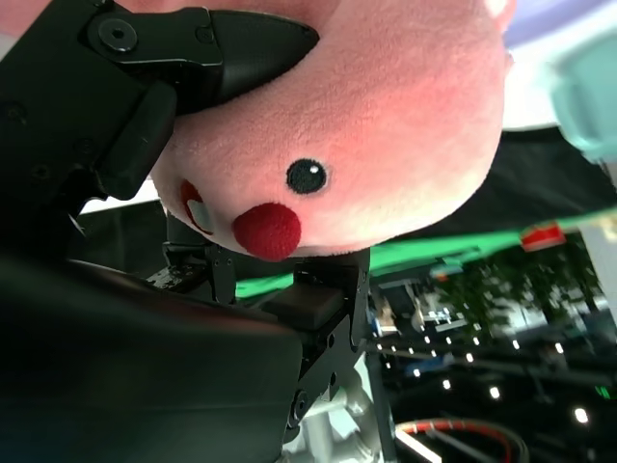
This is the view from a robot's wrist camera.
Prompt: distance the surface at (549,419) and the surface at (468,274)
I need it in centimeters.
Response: 169.9 centimeters

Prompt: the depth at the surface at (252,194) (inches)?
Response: 3.3 inches

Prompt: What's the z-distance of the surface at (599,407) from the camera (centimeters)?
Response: 364.8 centimeters

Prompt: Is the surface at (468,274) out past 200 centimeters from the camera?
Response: Yes

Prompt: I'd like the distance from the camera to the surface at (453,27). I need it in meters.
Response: 0.085 meters

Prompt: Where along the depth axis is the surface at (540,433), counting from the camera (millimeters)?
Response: 3902 millimeters

